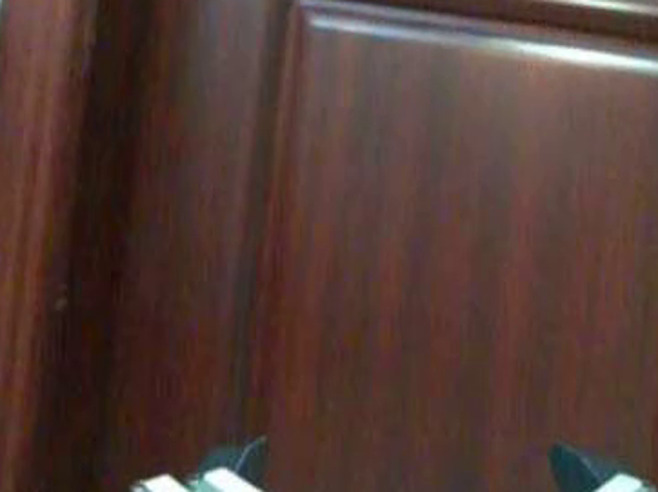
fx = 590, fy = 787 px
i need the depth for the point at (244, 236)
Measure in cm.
57.2 cm

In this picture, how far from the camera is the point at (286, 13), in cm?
57.8 cm

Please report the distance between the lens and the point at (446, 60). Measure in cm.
55.0 cm

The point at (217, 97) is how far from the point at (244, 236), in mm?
106 mm

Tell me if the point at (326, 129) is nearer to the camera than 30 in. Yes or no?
yes

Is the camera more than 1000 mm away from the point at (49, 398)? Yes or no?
no

